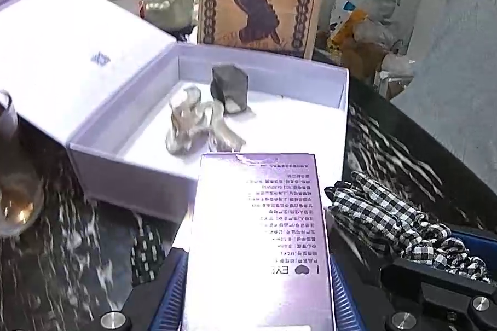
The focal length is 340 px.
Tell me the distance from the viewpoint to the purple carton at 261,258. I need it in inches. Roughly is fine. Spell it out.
Four inches

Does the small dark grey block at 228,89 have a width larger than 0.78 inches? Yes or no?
Yes

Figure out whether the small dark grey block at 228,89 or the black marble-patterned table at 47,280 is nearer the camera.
The black marble-patterned table

